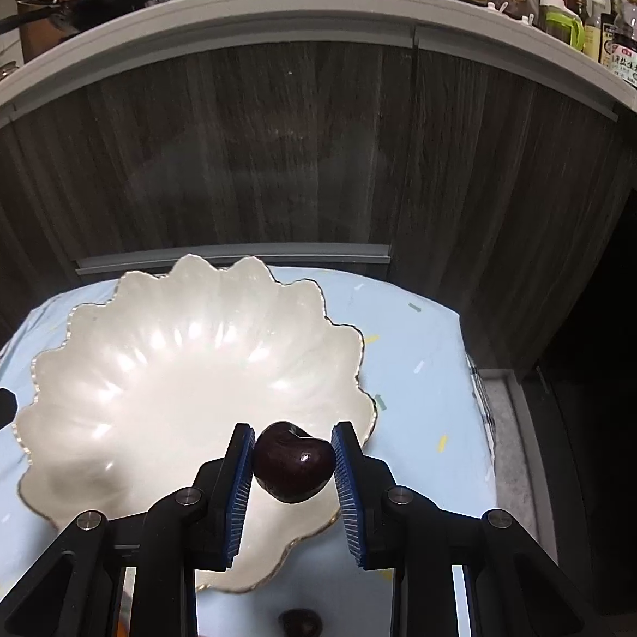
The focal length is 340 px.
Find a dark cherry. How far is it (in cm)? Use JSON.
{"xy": [292, 464], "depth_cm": 10.3}
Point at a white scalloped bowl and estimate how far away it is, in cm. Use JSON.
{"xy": [143, 393], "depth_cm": 29.3}
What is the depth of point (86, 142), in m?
0.36
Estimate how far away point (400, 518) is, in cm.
6.8
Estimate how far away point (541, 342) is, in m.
0.60
